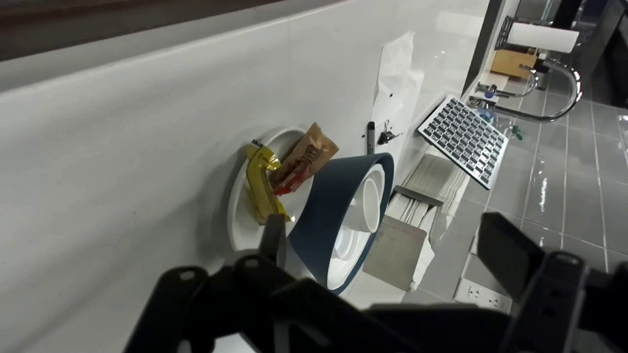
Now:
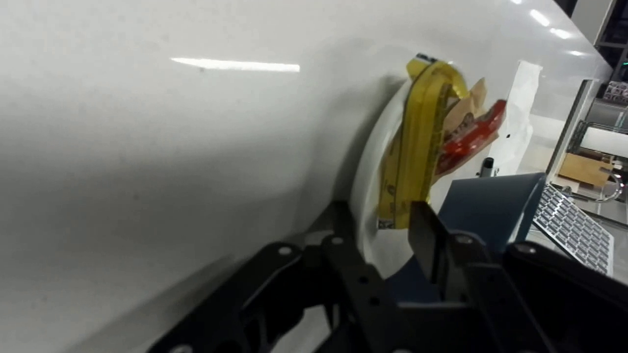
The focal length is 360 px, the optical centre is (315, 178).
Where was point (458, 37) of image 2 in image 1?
[303, 85]
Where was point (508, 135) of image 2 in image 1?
[391, 94]
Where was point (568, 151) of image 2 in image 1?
[496, 48]
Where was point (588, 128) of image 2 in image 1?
[513, 24]
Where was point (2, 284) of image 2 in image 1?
[75, 323]
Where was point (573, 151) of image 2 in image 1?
[502, 47]
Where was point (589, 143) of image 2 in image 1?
[514, 38]
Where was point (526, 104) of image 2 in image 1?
[403, 68]
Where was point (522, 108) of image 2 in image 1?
[399, 73]
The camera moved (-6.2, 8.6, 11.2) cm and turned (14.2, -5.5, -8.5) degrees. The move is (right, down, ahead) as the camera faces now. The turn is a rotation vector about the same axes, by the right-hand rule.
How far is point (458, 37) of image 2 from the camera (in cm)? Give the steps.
Same point in image 1: (303, 85)
Lens distortion: small
Corrected for the turn = (303, 85) rotated by (-14.2, 5.5, 8.5) degrees = (344, 178)
Disparity in y = 178 - 37 = 141 px
Pixels from centre = 178 - 178 = 0 px
Depth = (focal length * move down - pixels from centre * move ahead) / disparity = (360 * 8.6 - 0 * 11.2) / 141 = (3096 - 0) / 141 = 3096 / 141 = 22.0 cm
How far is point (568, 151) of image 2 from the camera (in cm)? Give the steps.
Same point in image 1: (496, 48)
Lens distortion: small
Corrected for the turn = (496, 48) rotated by (-14.2, 5.5, 8.5) degrees = (543, 168)
Disparity in x = 543 - 568 = -25 px
Pixels from centre = 543 - 315 = 228 px
Depth = (focal length * move right - pixels from centre * move ahead) / disparity = (360 * (-6.2) - 228 * 11.2) / (-25) = (-2232 - 2553.6) / (-25) = -4785.6 / (-25) = 191.4 cm
